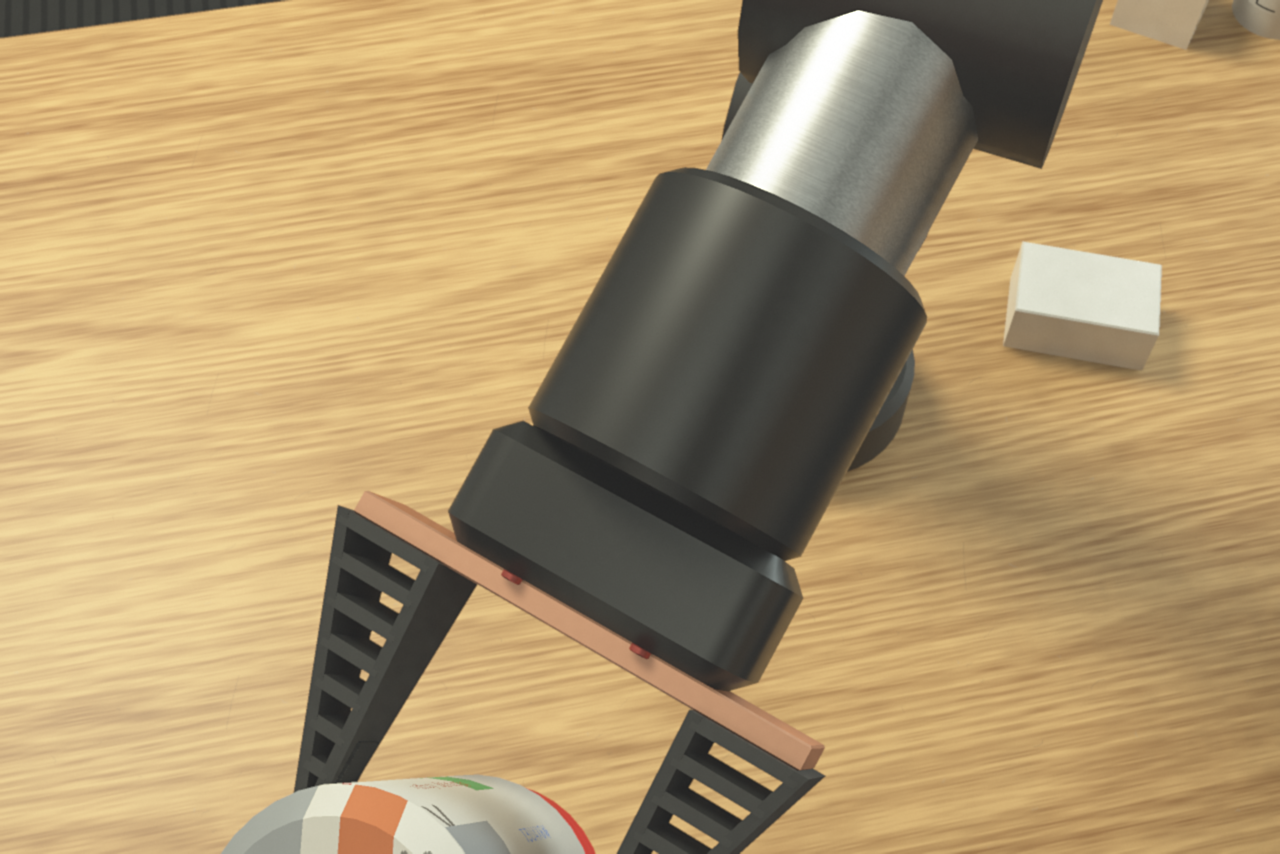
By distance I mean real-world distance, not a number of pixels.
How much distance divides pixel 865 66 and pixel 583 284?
0.396 metres

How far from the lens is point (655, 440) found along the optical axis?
12.42 inches

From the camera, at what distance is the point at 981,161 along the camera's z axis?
765 mm

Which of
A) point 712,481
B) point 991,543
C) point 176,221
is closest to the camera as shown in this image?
point 712,481

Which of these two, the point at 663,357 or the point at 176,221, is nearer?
the point at 663,357

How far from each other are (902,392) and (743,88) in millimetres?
178

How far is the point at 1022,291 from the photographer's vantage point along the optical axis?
2.241 feet

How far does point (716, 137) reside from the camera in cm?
77.3

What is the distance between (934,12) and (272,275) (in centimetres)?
46.0

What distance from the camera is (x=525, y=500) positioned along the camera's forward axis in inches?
13.37

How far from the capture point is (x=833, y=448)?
0.329 m

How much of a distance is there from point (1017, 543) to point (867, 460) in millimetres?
72

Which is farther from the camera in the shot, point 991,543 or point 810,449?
point 991,543

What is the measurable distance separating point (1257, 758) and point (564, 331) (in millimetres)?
343

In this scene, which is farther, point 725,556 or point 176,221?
point 176,221

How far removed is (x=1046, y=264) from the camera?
0.692m

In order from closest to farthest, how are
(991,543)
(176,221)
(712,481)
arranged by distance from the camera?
(712,481) < (991,543) < (176,221)

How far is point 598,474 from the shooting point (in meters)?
0.339

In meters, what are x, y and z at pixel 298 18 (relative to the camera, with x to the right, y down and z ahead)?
(-0.184, -0.220, 0.820)

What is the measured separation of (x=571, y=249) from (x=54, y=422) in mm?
248

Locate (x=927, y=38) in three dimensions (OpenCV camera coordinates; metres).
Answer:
(0.062, -0.084, 0.331)

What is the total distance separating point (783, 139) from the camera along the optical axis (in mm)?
332

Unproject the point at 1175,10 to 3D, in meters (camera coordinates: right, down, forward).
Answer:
(0.280, -0.218, 0.796)
